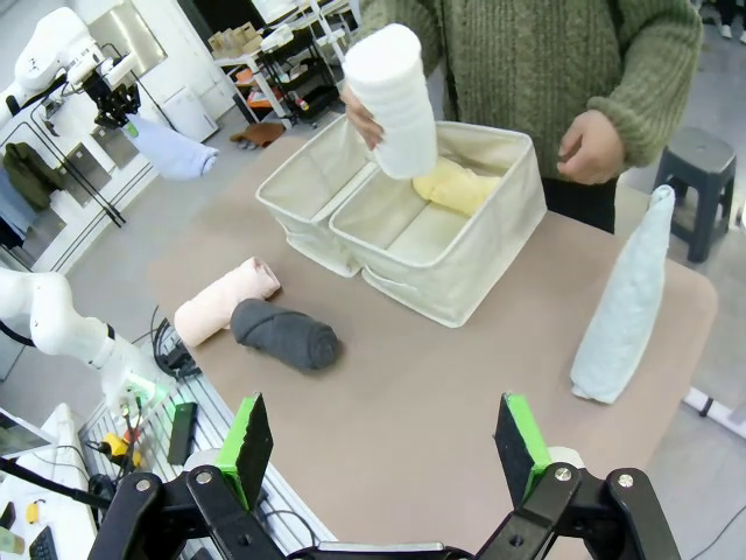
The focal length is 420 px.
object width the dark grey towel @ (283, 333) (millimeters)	76
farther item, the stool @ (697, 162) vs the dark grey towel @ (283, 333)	stool
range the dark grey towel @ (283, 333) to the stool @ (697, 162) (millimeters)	1485
